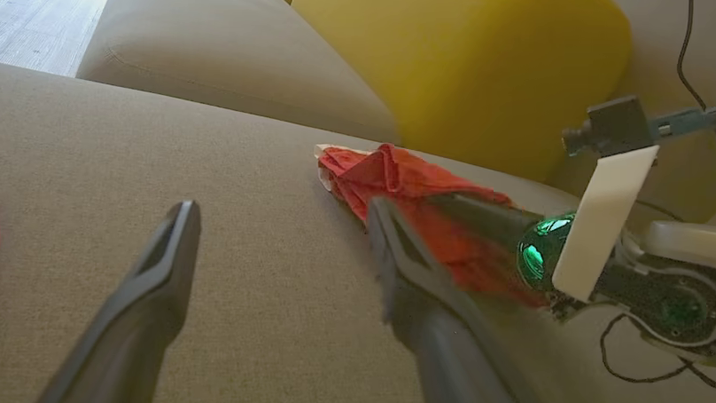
From the camera, how far is the beige sofa seat at [211, 23] (millimetres)? Format: JSON
Answer: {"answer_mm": 799}
Could you figure out which of the spot at pixel [598, 41] and the spot at pixel [336, 43] is farther away? Format: JSON
Answer: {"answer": "spot at pixel [336, 43]"}
how far away is the spot at pixel [533, 129] from the camera in this shot
Give it in millimetres. Format: JSON
Answer: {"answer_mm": 836}
